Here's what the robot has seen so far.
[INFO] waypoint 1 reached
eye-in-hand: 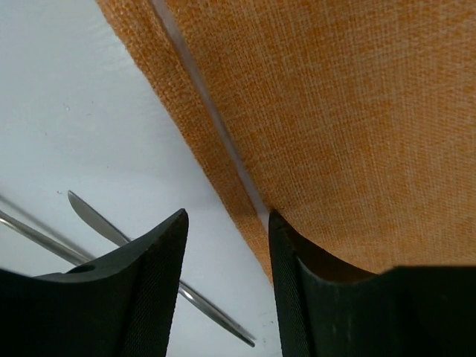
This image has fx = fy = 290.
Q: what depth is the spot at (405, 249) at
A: 16.4 centimeters.
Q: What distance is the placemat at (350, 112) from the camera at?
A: 12.2 centimeters.
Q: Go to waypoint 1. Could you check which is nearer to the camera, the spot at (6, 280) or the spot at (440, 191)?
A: The spot at (6, 280).
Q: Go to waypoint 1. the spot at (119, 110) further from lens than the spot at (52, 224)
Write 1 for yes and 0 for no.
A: 0
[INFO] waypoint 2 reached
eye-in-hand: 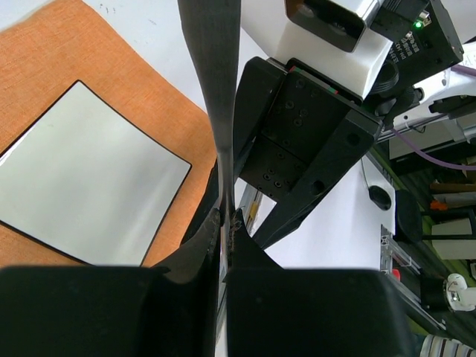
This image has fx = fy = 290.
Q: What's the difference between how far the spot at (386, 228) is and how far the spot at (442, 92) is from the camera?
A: 62.9 centimeters.
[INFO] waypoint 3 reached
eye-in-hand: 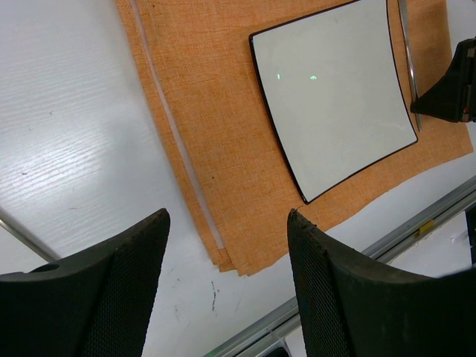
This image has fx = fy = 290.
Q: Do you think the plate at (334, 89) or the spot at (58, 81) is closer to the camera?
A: The spot at (58, 81).
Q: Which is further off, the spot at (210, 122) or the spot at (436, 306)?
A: The spot at (210, 122).
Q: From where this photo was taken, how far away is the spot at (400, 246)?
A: 48.4 centimeters.
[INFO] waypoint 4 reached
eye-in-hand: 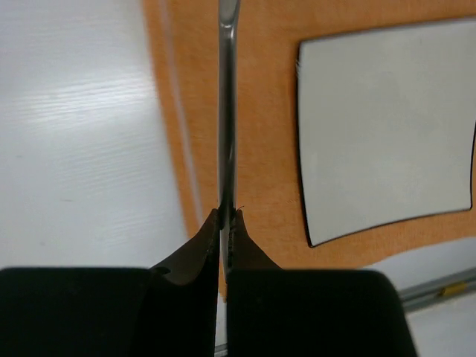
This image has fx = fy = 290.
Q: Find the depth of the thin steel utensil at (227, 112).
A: 27.3 centimeters.
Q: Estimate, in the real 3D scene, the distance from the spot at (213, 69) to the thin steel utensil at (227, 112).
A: 4.0 centimeters.
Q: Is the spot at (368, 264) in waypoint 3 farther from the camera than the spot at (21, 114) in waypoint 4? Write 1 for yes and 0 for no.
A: 0
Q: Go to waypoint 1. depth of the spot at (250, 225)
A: 17.2 centimeters.
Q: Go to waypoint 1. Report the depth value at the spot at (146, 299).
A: 8.6 centimeters.
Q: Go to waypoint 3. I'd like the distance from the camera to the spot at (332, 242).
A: 10.0 centimeters.
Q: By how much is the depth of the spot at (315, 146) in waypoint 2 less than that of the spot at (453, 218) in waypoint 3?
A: 33.4 centimeters.
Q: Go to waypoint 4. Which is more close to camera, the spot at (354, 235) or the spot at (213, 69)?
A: The spot at (213, 69).
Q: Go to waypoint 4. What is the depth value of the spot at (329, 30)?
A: 27.3 centimeters.
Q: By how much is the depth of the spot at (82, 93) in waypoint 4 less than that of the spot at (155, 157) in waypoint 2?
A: 21.4 centimeters.
